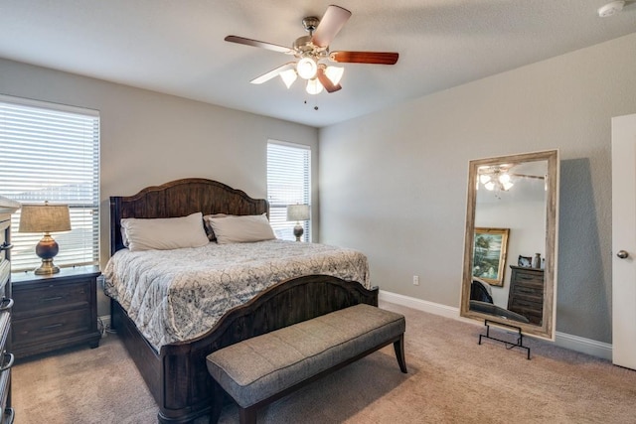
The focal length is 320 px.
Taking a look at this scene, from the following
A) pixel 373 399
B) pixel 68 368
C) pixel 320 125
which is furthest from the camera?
pixel 320 125

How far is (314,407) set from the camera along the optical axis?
2.03 metres

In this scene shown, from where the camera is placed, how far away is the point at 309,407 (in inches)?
79.7

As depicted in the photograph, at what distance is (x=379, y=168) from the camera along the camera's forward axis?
4.43 meters

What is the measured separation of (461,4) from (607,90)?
62.8 inches

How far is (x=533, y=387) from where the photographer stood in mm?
2242

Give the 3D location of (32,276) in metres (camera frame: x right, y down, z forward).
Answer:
(-2.46, 0.56, 2.74)

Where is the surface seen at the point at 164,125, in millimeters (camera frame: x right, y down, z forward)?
(-1829, -1030, 3791)

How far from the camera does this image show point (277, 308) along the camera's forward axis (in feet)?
7.25

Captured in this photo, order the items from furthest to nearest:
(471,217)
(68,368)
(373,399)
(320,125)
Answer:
(320,125), (471,217), (68,368), (373,399)

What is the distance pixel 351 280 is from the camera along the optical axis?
271 cm

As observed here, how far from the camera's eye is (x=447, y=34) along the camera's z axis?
2.50 metres

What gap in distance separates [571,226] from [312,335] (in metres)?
2.52

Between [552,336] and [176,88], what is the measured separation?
174 inches

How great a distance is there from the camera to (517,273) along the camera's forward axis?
9.64ft

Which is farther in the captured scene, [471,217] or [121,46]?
[471,217]

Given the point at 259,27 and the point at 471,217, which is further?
the point at 471,217

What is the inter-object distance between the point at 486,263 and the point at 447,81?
6.45 feet

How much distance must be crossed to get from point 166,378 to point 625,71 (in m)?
4.01

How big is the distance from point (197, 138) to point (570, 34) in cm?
389

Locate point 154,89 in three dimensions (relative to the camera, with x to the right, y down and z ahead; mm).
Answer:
(-1874, -1401, 3648)

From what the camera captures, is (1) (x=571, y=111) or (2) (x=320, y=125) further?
(2) (x=320, y=125)

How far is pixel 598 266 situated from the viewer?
2.71m
